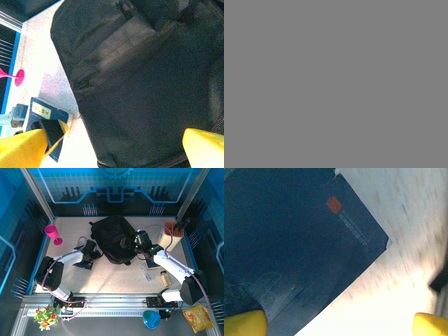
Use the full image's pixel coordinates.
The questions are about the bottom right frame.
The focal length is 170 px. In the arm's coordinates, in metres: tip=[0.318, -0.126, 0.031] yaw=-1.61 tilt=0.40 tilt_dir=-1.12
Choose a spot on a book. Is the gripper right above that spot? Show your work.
Book: pixel (283, 232)
Spot straight below the gripper: (327, 302)
Offset right in the picture ≈ -0.024 m
Offset up in the picture ≈ 0.047 m
Picture right, in the arm's axes = (cos(yaw), sin(yaw)) = (cos(-1.61), sin(-1.61)) = (-0.039, -0.999)
Picture up, in the arm's axes = (-sin(yaw), cos(yaw)) = (0.999, -0.039)
Move = offset right * picture right + offset up * picture up = -0.024 * (-0.039, -0.999) + 0.047 * (0.999, -0.039) = (0.048, 0.022) m
New position = tip + move = (0.318, -0.126) + (0.048, 0.022) = (0.366, -0.104) m
Distance to move = sqrt(0.048^2 + 0.022^2) = 0.053 m
Lined up (within 0.02 m)? 0.053 >= 0.02, so no
